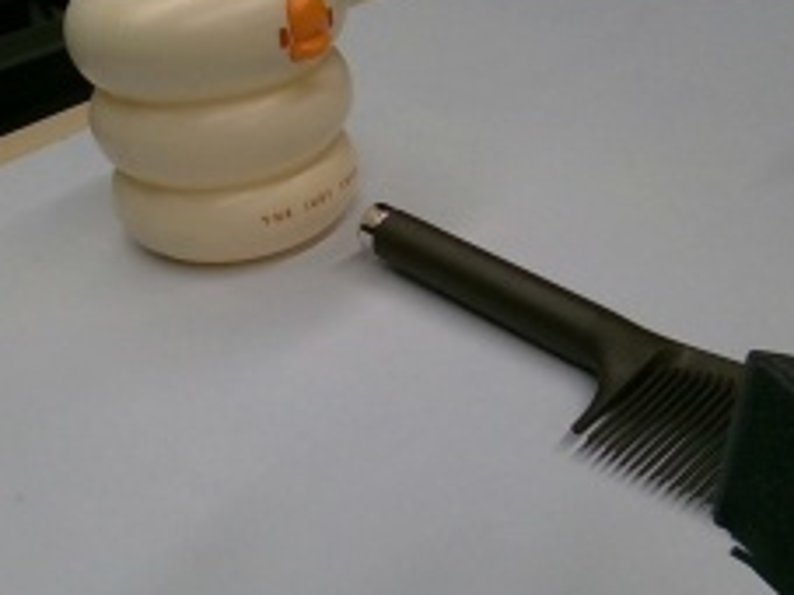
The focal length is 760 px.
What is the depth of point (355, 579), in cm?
18.0
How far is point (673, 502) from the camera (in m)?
0.19
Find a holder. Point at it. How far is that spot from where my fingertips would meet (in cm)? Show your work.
Where the fingertips would meet: at (361, 388), depth ~ 11.2 cm
Holder: at (229, 113), depth ~ 25.8 cm
Forward = object depth - fingertip depth = 25.8 - 11.2 = 14.6 cm
Right of the fingertips ~ -3.2 cm
Down from the fingertips ~ -9.1 cm
Total distance = sqrt(forward**2 + right**2 + down**2) = sqrt(14.6**2 + (-3.2)**2 + (-9.1)**2) = 17.5 cm
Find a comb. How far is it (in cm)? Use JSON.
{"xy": [547, 327], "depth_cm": 22.9}
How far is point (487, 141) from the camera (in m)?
0.36
